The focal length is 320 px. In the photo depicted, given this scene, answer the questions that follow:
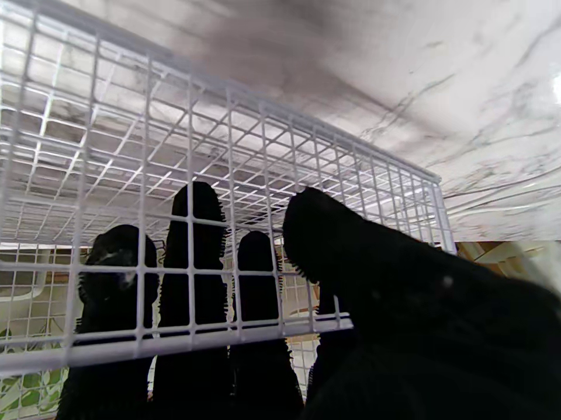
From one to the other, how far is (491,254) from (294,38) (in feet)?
4.139

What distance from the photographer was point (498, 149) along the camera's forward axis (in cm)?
25.3

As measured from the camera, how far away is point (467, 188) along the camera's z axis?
1.104 feet

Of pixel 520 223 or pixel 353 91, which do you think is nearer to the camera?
pixel 353 91

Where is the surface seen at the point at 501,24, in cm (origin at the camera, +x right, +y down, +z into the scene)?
(8.8, -7.5, 13.4)

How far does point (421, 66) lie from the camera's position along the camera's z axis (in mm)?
152

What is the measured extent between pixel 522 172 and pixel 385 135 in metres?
0.184

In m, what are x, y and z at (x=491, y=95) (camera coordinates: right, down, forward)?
(0.115, -0.063, 0.182)

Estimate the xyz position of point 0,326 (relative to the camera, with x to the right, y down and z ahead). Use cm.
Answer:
(-49.7, 20.7, 52.6)

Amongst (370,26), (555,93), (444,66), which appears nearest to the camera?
(370,26)

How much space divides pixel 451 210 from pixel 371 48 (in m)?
0.342

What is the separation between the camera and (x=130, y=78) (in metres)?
0.126

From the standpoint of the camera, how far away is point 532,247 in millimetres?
1173

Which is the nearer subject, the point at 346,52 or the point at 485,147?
the point at 346,52

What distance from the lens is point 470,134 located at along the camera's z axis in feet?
0.733

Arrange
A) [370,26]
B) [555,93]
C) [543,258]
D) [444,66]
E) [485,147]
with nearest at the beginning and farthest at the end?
[370,26] < [444,66] < [555,93] < [485,147] < [543,258]

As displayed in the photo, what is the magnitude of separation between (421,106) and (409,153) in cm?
6.1

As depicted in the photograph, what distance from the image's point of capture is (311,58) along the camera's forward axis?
138 mm

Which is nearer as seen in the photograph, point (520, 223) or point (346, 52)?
point (346, 52)

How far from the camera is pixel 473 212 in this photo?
1.443 feet

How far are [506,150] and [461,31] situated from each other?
0.160 m

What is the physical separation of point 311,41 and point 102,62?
3.23 inches

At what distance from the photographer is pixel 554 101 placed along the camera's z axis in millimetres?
196
